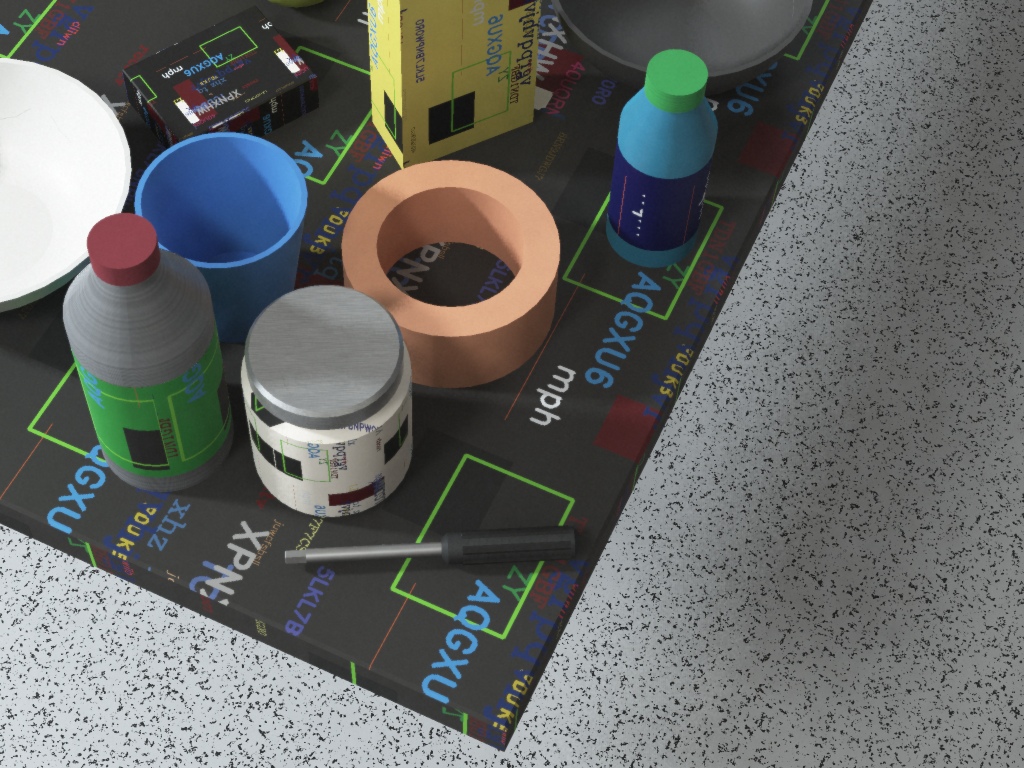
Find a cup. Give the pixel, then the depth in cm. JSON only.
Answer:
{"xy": [229, 220], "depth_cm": 98.0}

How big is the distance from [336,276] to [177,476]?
15.0 centimetres

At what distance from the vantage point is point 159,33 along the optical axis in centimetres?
108.4

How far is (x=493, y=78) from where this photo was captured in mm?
1008

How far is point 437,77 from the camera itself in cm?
98.4

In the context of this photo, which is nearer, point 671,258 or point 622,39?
point 671,258

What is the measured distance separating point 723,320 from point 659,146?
964 mm

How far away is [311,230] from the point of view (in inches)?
39.84

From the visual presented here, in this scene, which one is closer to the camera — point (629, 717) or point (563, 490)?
point (563, 490)

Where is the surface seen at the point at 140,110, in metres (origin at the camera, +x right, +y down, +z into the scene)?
(-0.208, -0.153, 1.043)

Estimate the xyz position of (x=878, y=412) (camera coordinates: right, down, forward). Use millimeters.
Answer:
(360, 28, 1828)

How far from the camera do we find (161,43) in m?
1.08

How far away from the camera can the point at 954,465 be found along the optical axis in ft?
5.90

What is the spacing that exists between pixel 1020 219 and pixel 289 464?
127.8 cm

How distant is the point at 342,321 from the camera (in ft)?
2.84

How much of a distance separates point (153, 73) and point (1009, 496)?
1.05m

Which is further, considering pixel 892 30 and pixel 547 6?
pixel 892 30

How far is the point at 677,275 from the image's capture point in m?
1.00
